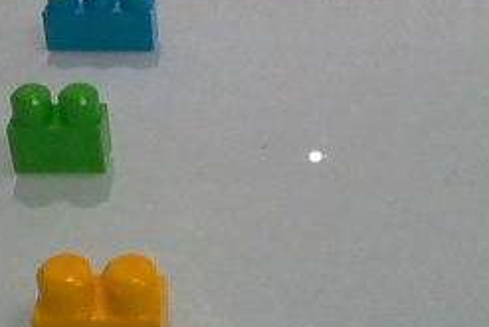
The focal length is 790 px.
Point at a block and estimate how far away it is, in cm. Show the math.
Position in the image: (96, 324)
Opposite edges: (32, 314), (167, 314)
Size in the image = 167 - 32 = 135 px
Real size ≈ 6.7 cm
Distance = focal length * real size / size in the image = 790 * 6.7 / 135 = 39.2 cm
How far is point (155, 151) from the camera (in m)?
0.576
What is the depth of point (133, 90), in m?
0.655
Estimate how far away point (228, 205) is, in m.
0.520
